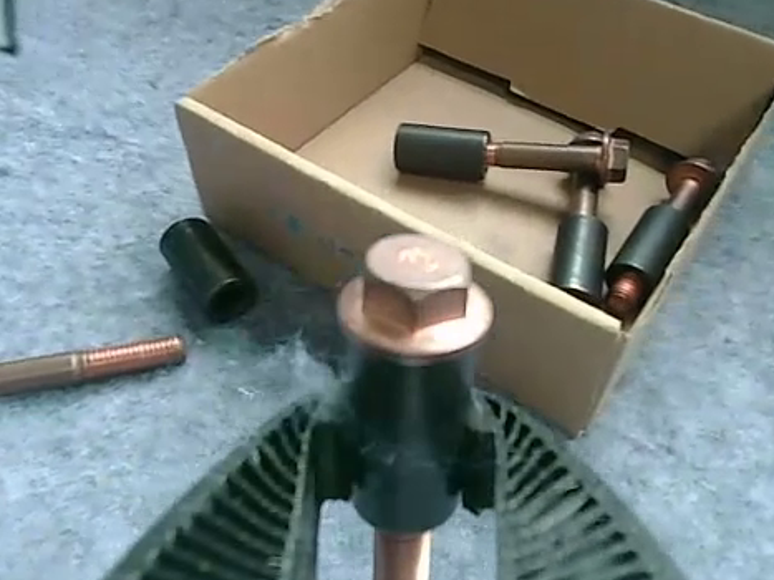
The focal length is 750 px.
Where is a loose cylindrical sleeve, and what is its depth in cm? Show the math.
Location: (209, 270)
Edges: (173, 223), (240, 316)
Apparent size = √((240 - 173)² + (316 - 223)²) = 115 px
True size ≈ 3.8 cm
Depth = focal length × true size / apparent size = 750 × 3.8 / 115 = 24.8 cm
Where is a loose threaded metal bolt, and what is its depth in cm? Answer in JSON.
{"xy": [47, 370], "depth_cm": 21.3}
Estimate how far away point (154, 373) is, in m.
0.22
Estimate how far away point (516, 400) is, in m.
0.22
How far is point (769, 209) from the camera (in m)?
0.29
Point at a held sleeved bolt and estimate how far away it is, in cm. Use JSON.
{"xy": [415, 299], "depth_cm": 9.6}
